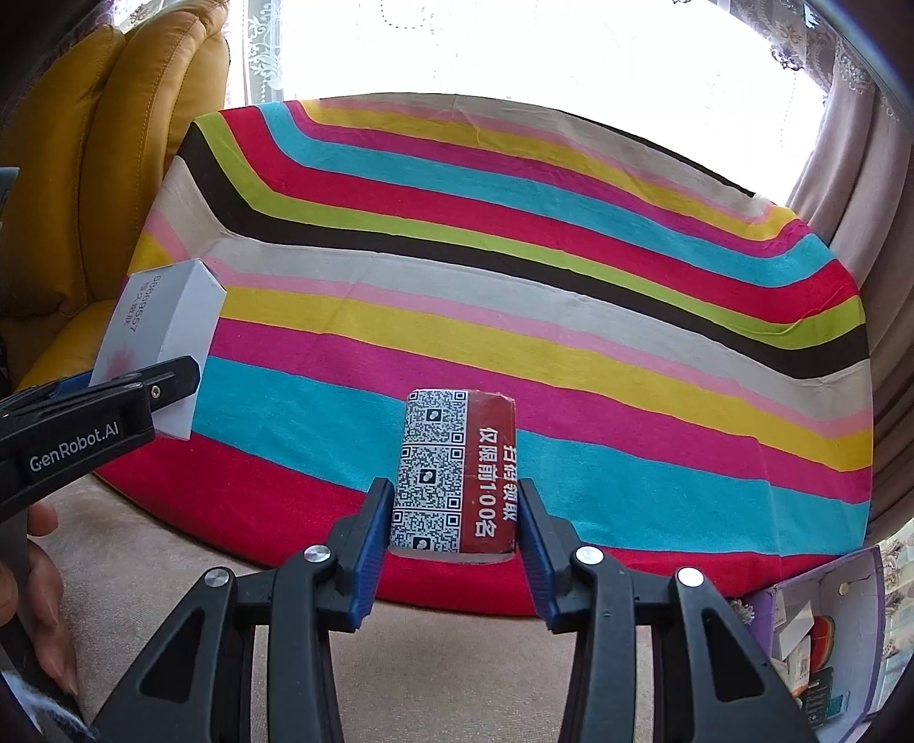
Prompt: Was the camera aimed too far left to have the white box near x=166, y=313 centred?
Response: No.

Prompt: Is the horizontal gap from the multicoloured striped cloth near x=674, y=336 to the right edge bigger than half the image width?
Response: No.

